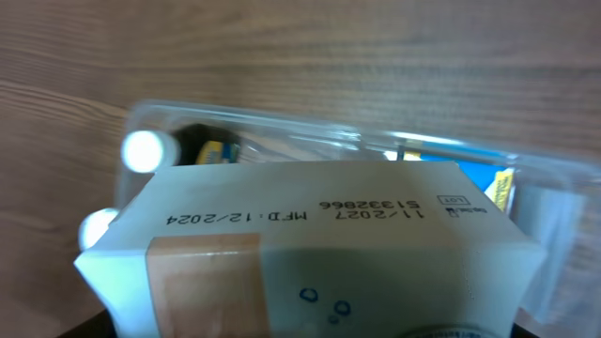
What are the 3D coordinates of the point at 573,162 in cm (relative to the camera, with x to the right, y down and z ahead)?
(22.7, -0.4, 24.9)

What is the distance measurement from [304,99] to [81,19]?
29.3cm

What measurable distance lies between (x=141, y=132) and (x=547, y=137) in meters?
0.32

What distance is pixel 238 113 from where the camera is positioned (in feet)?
1.04

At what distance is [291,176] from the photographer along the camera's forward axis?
0.260ft

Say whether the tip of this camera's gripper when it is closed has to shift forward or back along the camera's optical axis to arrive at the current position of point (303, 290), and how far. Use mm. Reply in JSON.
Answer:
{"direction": "back", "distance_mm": 38}

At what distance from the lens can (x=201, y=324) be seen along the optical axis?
61 mm

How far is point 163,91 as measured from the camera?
0.34m

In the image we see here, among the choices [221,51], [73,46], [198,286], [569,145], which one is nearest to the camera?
[198,286]

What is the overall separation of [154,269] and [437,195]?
6.0 cm

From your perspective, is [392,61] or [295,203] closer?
[295,203]

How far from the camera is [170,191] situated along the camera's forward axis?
7.6 cm

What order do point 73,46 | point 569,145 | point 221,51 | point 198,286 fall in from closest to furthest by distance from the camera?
point 198,286 < point 569,145 < point 221,51 < point 73,46

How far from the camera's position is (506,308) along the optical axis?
56 millimetres

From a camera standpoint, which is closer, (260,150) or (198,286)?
(198,286)

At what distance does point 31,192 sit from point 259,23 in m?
0.36

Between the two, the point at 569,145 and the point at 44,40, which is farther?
the point at 44,40

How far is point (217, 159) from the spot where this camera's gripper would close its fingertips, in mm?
197

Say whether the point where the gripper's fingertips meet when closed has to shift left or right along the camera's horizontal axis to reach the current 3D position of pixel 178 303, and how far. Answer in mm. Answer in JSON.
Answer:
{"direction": "left", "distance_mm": 23}

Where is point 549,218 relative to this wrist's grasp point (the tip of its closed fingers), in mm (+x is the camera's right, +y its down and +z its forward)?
(174, 0, 113)

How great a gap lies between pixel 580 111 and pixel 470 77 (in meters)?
0.09

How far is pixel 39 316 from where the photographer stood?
1.269 feet

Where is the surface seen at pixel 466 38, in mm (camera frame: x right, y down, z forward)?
(148, -114, 265)

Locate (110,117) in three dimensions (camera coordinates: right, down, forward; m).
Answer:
(-0.219, -0.058, 0.353)

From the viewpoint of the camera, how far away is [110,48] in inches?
13.81

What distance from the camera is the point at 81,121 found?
363mm

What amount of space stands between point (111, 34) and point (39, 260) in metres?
0.30
